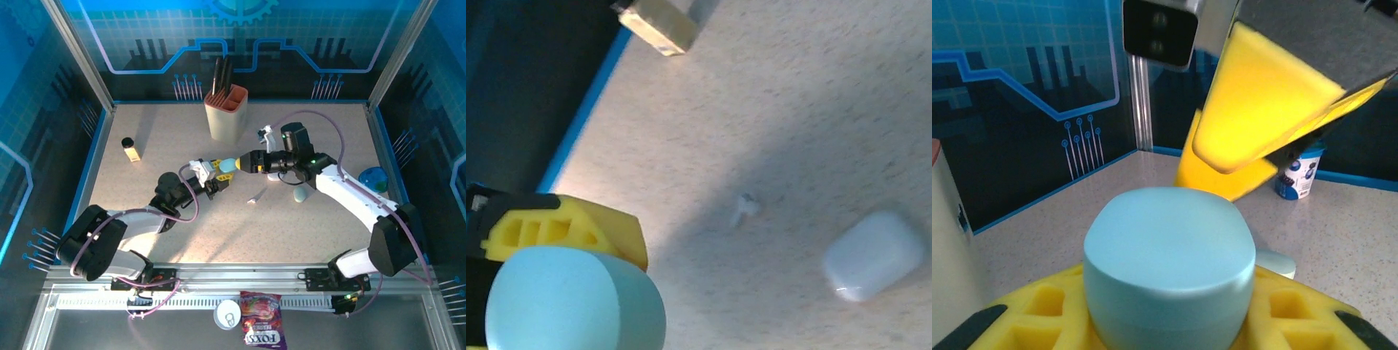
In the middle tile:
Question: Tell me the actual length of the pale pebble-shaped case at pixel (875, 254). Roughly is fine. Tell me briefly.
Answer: At its longest, the pale pebble-shaped case at pixel (875, 254) measures roughly 62 millimeters.

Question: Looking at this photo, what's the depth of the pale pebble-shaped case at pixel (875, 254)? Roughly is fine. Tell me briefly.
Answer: The distance from the camera to the pale pebble-shaped case at pixel (875, 254) is 258 millimeters.

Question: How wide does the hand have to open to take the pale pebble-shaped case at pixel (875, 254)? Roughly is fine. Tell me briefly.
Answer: The pale pebble-shaped case at pixel (875, 254) measures 43 millimeters across.

